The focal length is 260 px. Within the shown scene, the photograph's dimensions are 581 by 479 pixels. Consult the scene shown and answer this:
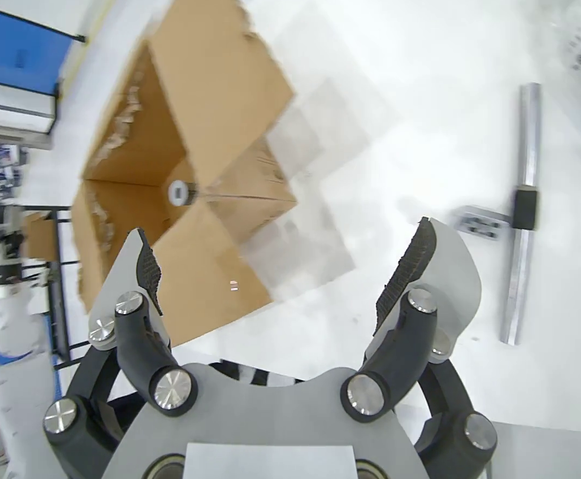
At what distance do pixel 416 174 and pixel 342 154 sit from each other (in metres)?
0.093

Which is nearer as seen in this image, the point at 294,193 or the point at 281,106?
the point at 281,106

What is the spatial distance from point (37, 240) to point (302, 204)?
4.838 feet

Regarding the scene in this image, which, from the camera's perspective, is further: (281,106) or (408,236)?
(408,236)

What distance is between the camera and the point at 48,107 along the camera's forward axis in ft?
10.742

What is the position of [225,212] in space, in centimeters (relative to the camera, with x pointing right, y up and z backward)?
(-7.7, 2.9, -29.3)

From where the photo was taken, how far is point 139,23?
1.857 m

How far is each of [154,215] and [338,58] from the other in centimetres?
45.3

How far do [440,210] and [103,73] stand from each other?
10.845 feet

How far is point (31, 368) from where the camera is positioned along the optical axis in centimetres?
48.8

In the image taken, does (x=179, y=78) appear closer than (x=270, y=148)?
Yes

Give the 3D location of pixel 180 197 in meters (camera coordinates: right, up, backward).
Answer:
(-0.193, 0.070, -0.436)

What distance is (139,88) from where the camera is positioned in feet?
1.113

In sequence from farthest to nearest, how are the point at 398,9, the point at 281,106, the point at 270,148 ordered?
the point at 270,148 → the point at 398,9 → the point at 281,106

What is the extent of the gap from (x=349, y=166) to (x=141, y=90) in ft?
1.034

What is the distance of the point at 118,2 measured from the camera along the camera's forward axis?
2.092 m

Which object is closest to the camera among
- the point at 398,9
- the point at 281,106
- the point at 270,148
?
the point at 281,106

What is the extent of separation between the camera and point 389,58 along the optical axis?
27.8cm

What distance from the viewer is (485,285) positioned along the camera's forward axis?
0.256 meters

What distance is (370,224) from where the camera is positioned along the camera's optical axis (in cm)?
31.7

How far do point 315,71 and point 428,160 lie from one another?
0.193m

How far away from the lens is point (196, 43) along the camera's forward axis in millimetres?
239

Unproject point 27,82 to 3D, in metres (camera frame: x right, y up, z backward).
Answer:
(-3.557, 2.094, -2.951)
